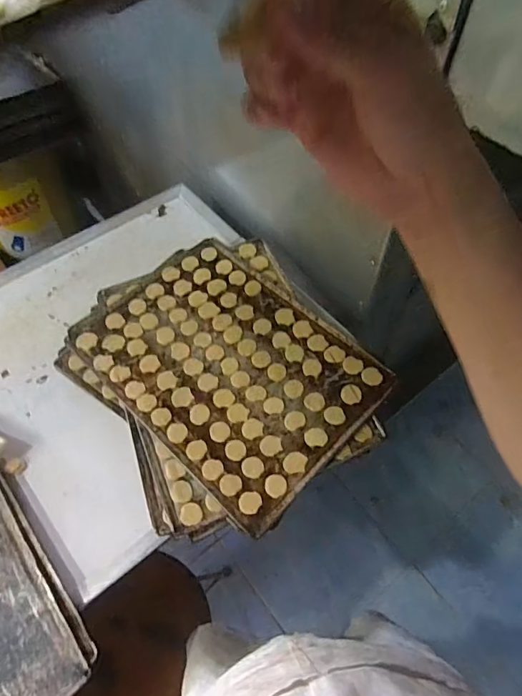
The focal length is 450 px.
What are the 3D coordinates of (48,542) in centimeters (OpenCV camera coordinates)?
(-29.4, 27.0, 62.8)

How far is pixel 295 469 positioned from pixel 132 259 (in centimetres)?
54.9

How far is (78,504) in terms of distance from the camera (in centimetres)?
67.0

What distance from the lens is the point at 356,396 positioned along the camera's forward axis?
27.56 inches

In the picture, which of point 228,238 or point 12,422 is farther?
point 228,238

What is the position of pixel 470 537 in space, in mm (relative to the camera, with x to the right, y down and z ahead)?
(617, 558, 1341)

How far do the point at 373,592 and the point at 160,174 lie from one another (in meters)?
1.30

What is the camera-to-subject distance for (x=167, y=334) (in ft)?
2.53

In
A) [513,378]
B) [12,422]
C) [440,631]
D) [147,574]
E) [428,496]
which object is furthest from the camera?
[428,496]

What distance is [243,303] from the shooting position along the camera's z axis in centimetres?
80.0

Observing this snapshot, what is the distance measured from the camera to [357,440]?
0.67 meters

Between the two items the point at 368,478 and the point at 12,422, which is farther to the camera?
the point at 368,478

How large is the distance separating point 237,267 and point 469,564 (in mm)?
1136

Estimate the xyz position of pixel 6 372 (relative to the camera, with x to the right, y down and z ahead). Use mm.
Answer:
(-440, 43, 787)

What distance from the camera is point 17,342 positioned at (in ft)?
2.70

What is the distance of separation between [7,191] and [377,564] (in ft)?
5.69

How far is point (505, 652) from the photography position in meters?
1.24

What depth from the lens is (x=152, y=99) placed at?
1.08 m

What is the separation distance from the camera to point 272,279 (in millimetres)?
827

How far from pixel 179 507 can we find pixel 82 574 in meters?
0.16

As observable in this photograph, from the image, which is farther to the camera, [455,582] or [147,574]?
[455,582]

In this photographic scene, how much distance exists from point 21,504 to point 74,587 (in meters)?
0.14

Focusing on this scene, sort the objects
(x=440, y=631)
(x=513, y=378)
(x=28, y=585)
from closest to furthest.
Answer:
1. (x=513, y=378)
2. (x=28, y=585)
3. (x=440, y=631)
